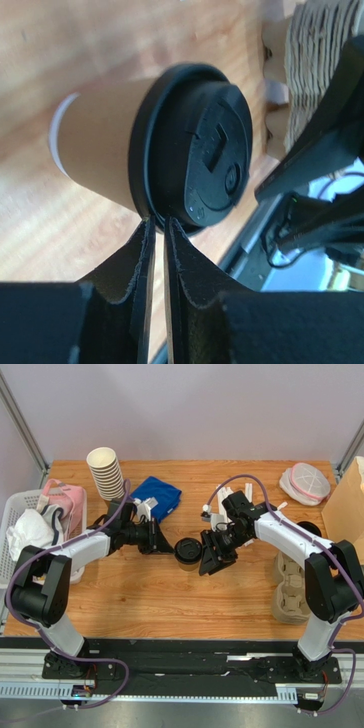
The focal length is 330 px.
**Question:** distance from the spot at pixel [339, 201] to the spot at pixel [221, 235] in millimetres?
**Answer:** 224

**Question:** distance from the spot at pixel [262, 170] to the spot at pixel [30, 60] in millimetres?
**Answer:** 365

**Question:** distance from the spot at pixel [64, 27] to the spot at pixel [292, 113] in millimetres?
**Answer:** 304

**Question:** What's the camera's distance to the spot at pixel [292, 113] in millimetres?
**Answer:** 417

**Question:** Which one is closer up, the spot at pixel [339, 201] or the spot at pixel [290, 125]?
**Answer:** spot at pixel [339, 201]

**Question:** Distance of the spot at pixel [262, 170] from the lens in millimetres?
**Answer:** 481

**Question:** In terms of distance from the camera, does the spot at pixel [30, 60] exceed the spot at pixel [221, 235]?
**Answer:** No

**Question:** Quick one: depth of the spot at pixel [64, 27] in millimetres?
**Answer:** 195

